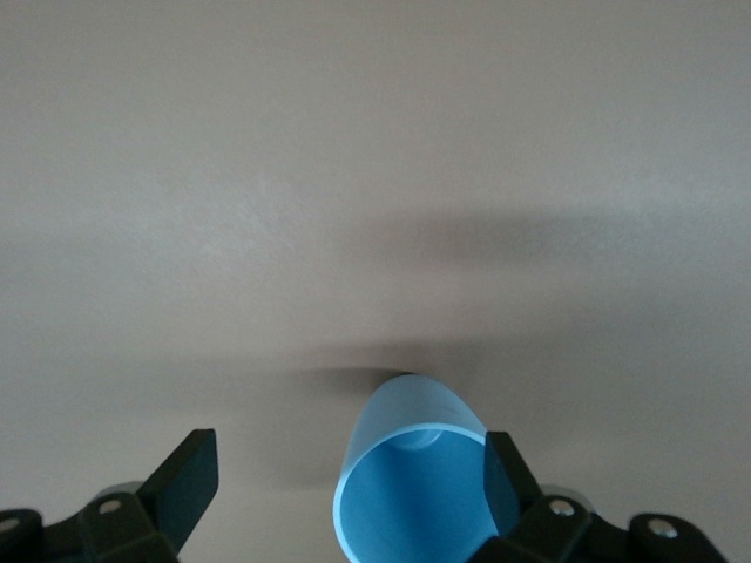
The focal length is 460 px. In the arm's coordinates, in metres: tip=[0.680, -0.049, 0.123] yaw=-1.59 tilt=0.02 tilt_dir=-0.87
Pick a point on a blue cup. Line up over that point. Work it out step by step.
Blue cup: pixel (405, 492)
Going straight down, the gripper lands at: (359, 377)
Offset right in the image: about 0.023 m
Offset up in the image: about -0.051 m
Image right, in the arm's axes = (cos(yaw), sin(yaw)) = (cos(-1.59), sin(-1.59)) = (-0.019, -1.000)
Image up, in the arm's axes = (-sin(yaw), cos(yaw)) = (1.000, -0.019)
Move = offset right * image right + offset up * image up = 0.023 * (-0.019, -1.000) + (-0.051) * (1.000, -0.019) = (-0.051, -0.022) m
Target = tip + move = (0.680, -0.049) + (-0.051, -0.022) = (0.629, -0.071) m
Distance to move = sqrt((-0.051)^2 + (-0.022)^2) = 0.056 m
Lined up before the move (within 0.02 m)? 0.056 >= 0.02, so no
